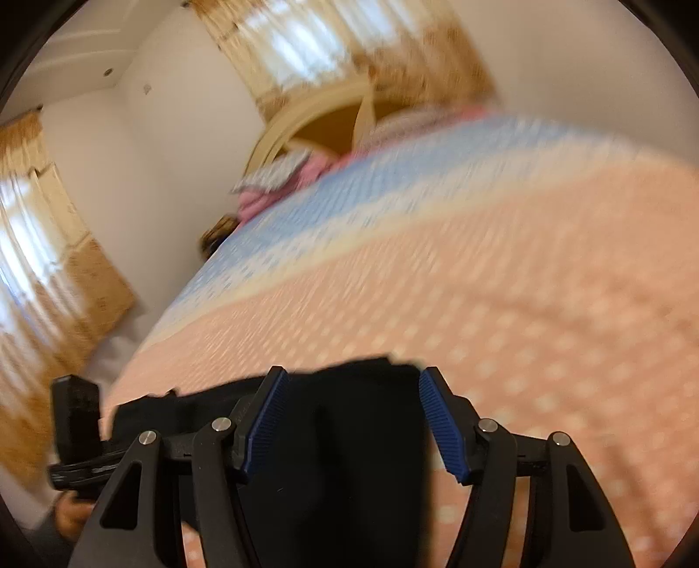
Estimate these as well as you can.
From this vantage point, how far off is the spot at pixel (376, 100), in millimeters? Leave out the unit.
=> 1340
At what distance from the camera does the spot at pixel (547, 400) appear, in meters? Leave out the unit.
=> 0.100
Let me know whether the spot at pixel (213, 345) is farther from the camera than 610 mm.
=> no
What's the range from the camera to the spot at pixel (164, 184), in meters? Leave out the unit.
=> 1.785
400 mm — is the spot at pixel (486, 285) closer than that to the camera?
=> yes
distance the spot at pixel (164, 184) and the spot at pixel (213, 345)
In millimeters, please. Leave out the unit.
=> 2277
